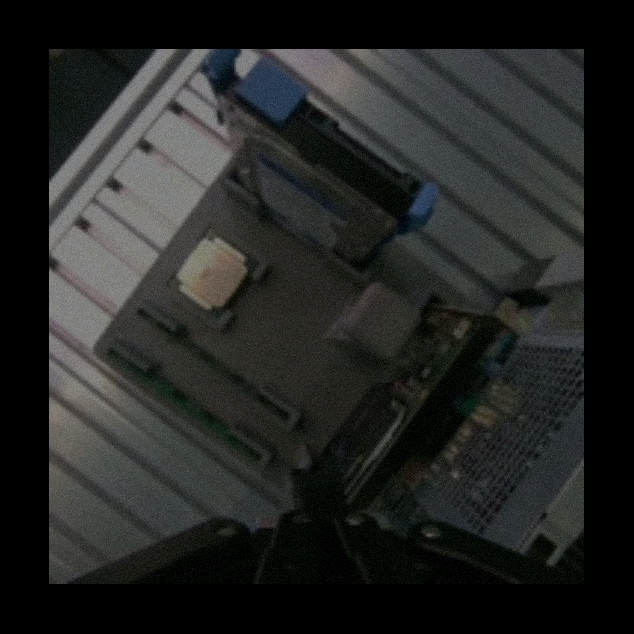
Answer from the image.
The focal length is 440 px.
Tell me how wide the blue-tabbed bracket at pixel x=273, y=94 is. Approx. 26 mm
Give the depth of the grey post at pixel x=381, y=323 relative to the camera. Approx. 207 mm
